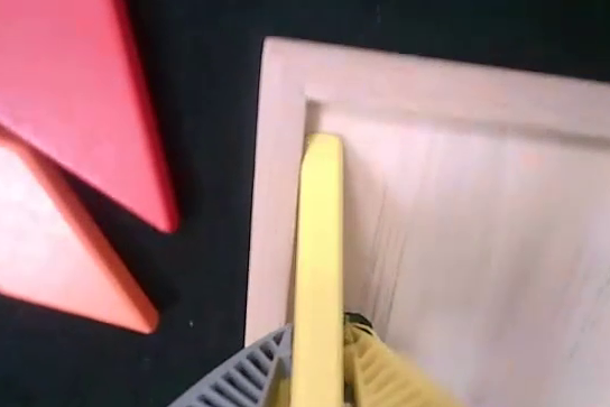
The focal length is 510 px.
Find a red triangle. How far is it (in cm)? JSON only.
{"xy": [65, 79], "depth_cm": 10.1}
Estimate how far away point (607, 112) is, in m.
0.107
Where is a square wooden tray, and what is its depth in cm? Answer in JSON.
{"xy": [523, 240], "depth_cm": 12.3}
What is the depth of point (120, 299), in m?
0.120
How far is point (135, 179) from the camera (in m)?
0.109
